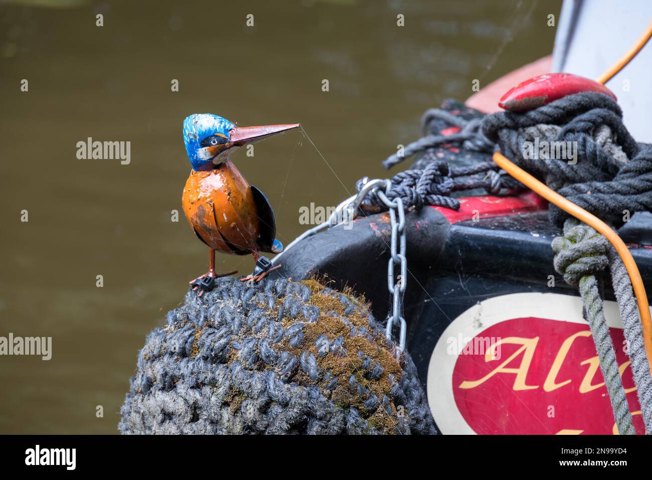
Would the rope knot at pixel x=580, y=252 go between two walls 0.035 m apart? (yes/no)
no
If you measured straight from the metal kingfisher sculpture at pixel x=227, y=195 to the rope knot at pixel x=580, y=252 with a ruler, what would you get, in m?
0.5 m
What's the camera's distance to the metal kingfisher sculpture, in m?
1.2 m
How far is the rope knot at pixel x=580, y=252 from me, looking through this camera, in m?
1.3 m
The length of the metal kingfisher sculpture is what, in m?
0.2 m
